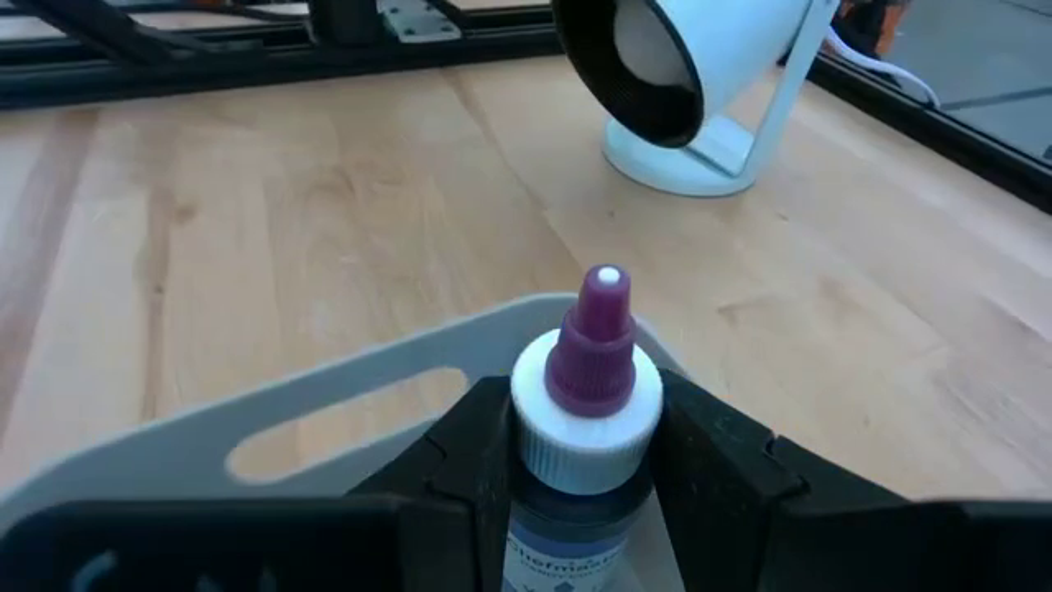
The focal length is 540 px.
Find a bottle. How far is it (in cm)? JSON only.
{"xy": [585, 379], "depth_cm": 8.4}
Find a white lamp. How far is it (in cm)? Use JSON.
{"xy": [648, 76], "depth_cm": 28.3}
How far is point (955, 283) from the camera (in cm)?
27.4
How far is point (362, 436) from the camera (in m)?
0.192
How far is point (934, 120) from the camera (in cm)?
37.3
